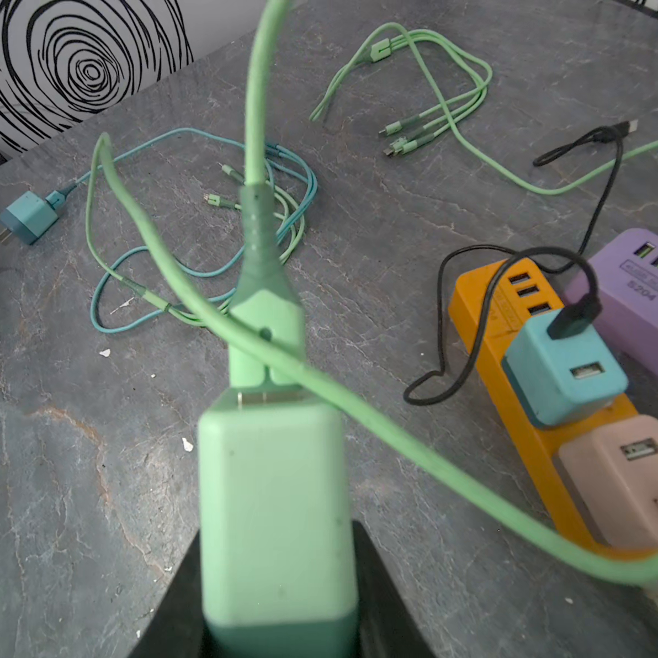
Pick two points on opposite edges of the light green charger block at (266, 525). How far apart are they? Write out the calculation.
Physical span: about 2.5 cm
Endpoints: (200, 528), (350, 523)
Span in pixels = sqrt((350 - 200)^2 + (528 - 523)^2) = 150 px
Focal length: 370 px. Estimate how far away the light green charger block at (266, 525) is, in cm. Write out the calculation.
Distance from the camera = focal length * physical span / span in pixels = 370 * 2.5 / 150 = 6.2 cm
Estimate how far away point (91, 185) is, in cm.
42.7
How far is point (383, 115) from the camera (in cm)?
36.8
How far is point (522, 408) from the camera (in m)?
0.195
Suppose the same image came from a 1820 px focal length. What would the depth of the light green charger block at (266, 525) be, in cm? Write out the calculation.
Distance from the camera = focal length * physical span / span in pixels = 1820 * 2.5 / 150 = 30.3 cm
